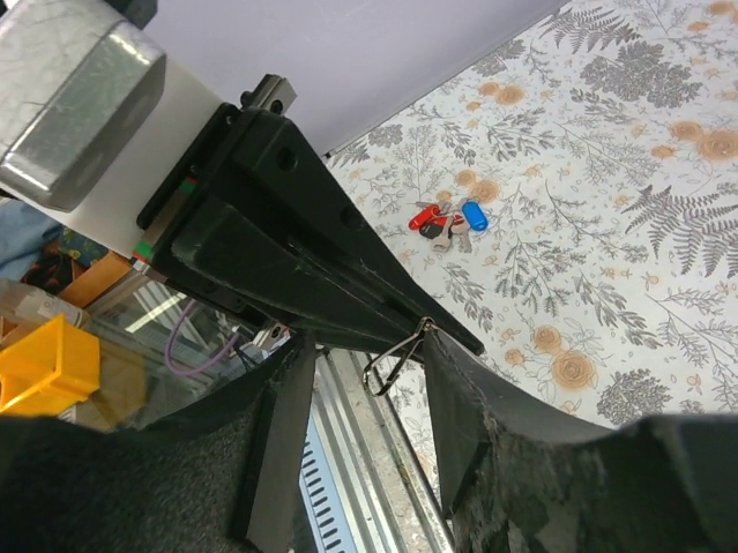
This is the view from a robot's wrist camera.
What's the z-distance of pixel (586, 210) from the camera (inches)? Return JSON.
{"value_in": 20.8}
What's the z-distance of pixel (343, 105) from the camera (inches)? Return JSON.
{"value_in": 31.2}
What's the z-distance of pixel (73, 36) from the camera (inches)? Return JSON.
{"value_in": 3.4}
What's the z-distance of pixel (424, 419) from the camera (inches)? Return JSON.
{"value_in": 19.0}
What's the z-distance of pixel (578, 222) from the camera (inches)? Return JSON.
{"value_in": 20.6}
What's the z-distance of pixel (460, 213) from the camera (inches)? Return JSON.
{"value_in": 23.5}
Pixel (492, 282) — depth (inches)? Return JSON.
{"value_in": 20.9}
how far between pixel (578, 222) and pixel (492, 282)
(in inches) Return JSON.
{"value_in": 4.8}
